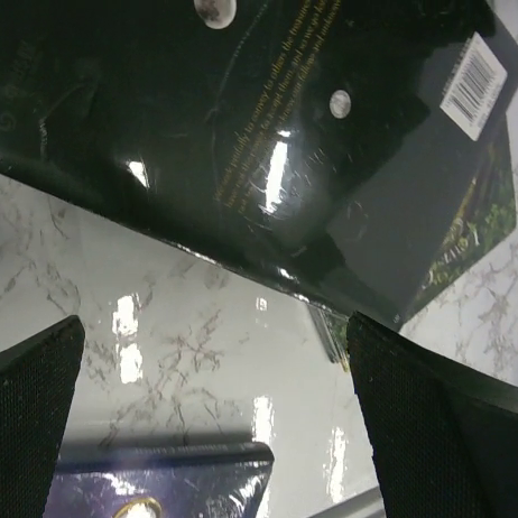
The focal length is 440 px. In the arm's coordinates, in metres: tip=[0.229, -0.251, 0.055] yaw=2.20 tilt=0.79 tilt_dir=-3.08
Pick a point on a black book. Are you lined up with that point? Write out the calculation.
Black book: pixel (298, 140)
Spot straight below the gripper: (163, 293)
Gap right in the image ~ 0.039 m
Gap up in the image ~ 0.061 m
Image right, in the arm's axes = (cos(yaw), sin(yaw)) = (cos(2.20), sin(2.20)) = (-0.589, 0.808)
Image up, in the arm's axes = (-sin(yaw), cos(yaw)) = (-0.808, -0.589)
Move = gap right * image right + gap up * image up = 0.039 * (-0.589, 0.808) + 0.061 * (-0.808, -0.589) = (-0.072, -0.004) m
Target = tip + move = (0.229, -0.251) + (-0.072, -0.004) = (0.157, -0.255) m
Length of the move = sqrt((-0.072)**2 + (-0.004)**2) = 0.072 m
Lined up (within 0.02 m)? 0.072 >= 0.02, so no
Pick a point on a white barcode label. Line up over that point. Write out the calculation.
White barcode label: pixel (481, 75)
Spot straight below the gripper: (163, 293)
Gap right in the image ~ 0.138 m
Gap up in the image ~ 0.091 m
Image right, in the arm's axes = (cos(yaw), sin(yaw)) = (cos(2.20), sin(2.20)) = (-0.589, 0.808)
Image up, in the arm's axes = (-sin(yaw), cos(yaw)) = (-0.808, -0.589)
Move = gap right * image right + gap up * image up = 0.138 * (-0.589, 0.808) + 0.091 * (-0.808, -0.589) = (-0.155, 0.058) m
Target = tip + move = (0.229, -0.251) + (-0.155, 0.058) = (0.074, -0.193) m
Length of the move = sqrt((-0.155)**2 + 0.058**2) = 0.165 m
Lined up before moving (within 0.02 m)? 0.165 >= 0.02, so no
